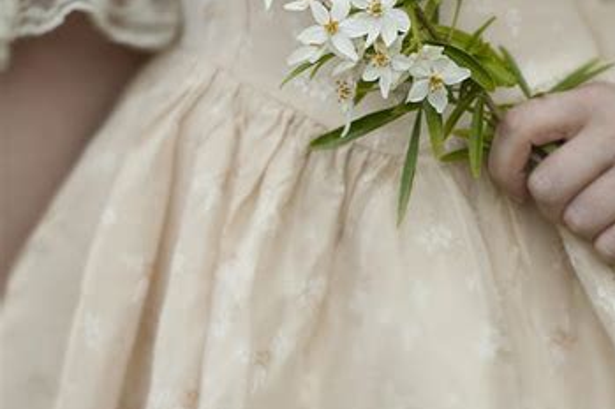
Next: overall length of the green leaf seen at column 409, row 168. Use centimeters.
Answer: around 5.4 centimeters
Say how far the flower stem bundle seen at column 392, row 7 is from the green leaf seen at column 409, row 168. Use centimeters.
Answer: around 7.4 centimeters
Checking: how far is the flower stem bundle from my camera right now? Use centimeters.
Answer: around 110.0 centimeters
